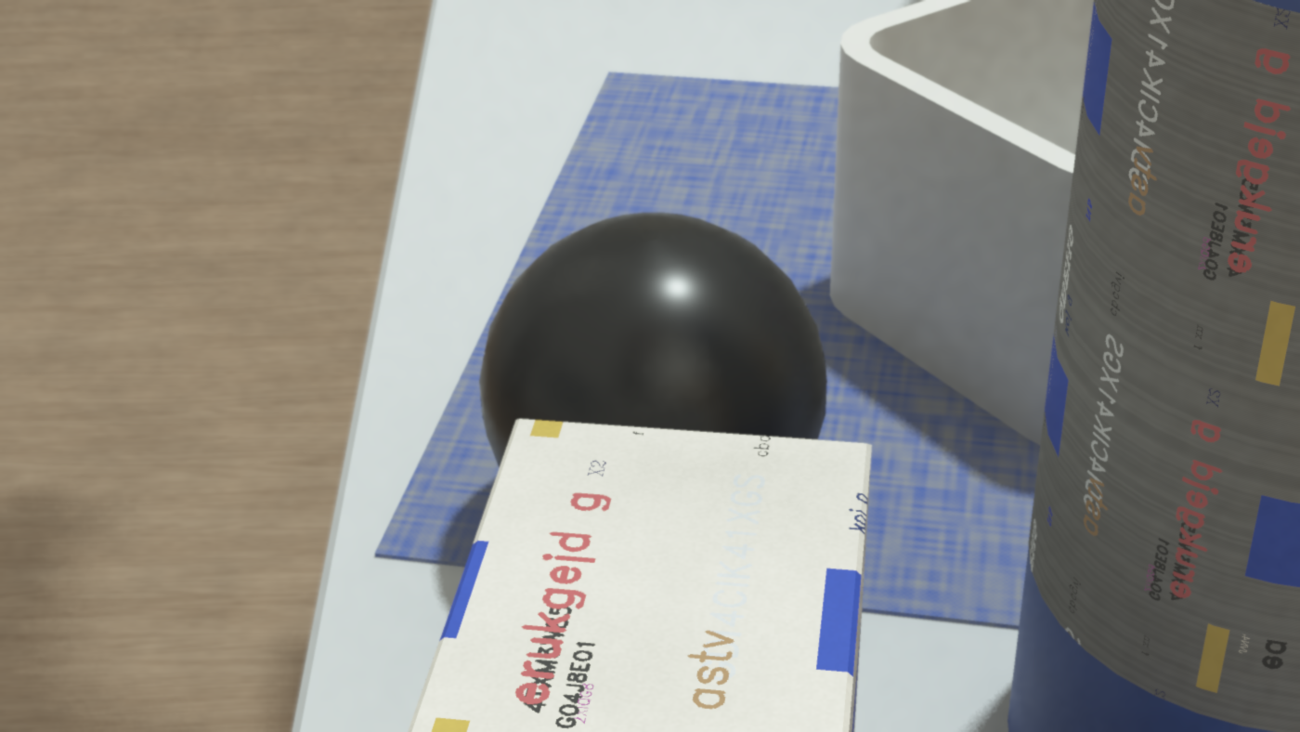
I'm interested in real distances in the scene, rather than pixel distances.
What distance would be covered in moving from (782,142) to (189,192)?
4.738 ft

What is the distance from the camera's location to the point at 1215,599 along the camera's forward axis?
269 millimetres

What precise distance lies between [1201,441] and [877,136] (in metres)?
0.170

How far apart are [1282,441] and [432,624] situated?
17.1cm

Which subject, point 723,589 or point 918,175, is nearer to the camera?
point 723,589

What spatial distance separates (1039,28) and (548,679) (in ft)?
0.848

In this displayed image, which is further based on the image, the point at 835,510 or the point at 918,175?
the point at 918,175

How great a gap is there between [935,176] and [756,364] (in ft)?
0.283

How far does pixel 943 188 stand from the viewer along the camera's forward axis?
1.318ft

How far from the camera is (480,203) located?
499mm

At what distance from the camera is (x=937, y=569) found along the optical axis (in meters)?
0.371

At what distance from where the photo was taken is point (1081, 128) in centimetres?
26.9

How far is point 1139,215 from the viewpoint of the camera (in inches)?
9.93

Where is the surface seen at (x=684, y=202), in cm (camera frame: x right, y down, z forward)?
(0.9, -4.2, 49.5)

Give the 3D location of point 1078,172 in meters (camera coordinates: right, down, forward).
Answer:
(0.061, -0.028, 0.270)

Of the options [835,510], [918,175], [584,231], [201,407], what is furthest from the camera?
[201,407]

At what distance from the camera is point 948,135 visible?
15.54 inches

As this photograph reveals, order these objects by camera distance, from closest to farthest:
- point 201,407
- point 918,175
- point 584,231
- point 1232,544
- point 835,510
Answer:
point 1232,544 < point 835,510 < point 584,231 < point 918,175 < point 201,407

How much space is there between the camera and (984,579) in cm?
36.9

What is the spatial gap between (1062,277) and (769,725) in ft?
0.273

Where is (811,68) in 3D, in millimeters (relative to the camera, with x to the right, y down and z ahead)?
(48, -88, 564)

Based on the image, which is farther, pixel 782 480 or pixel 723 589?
pixel 782 480

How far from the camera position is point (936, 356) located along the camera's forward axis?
42.4cm
